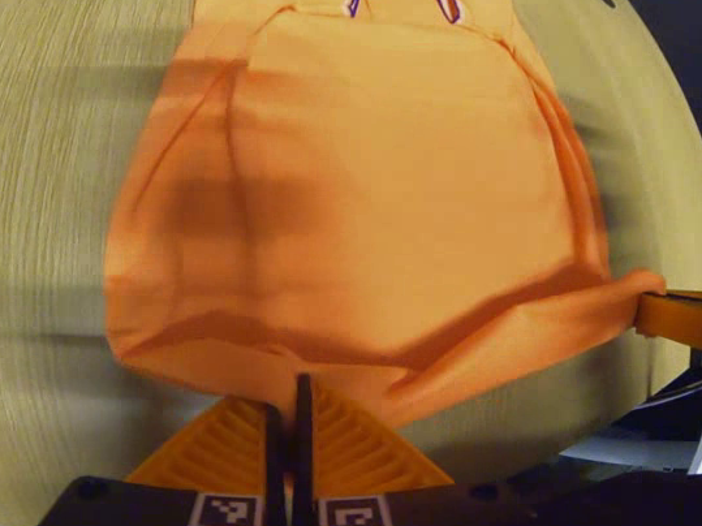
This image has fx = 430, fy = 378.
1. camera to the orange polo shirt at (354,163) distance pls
approximately 22.9 centimetres
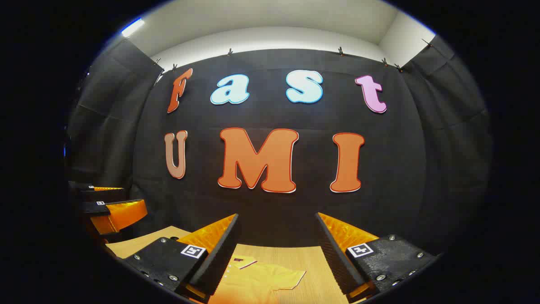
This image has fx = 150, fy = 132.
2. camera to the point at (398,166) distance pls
approximately 56.8 centimetres
